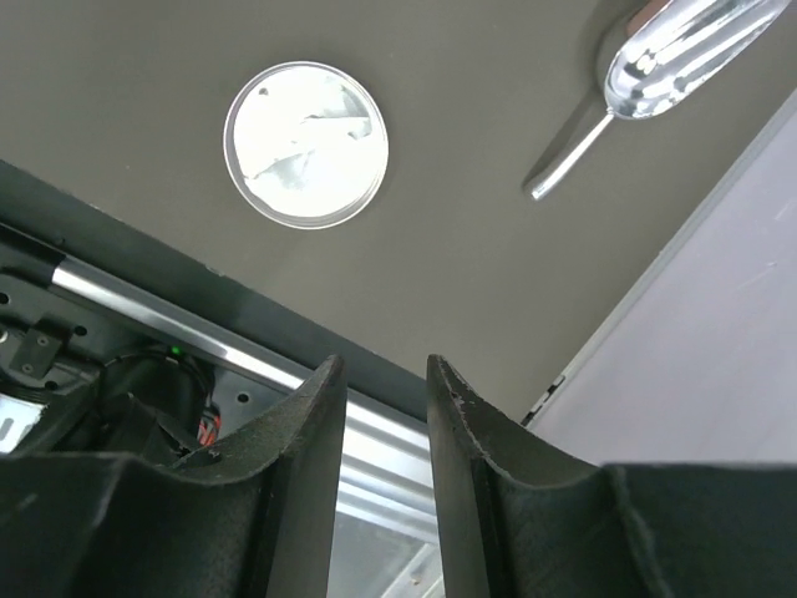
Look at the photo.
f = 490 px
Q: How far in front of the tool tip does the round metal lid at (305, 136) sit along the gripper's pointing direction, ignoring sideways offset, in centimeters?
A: The round metal lid at (305, 136) is 16.0 centimeters ahead.
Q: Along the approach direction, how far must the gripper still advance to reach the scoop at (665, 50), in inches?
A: 7.8 inches from the fingertips.
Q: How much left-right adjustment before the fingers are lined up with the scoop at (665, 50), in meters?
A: My estimate is 0.153 meters right.
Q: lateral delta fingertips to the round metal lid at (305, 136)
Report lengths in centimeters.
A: 4.6 centimeters left, roughly.
